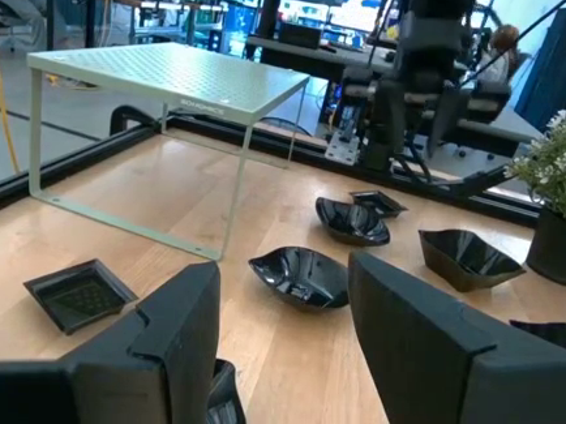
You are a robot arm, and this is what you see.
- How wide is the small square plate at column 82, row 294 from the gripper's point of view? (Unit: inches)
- 2.2in
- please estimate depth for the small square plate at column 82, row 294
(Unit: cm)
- 32.6cm
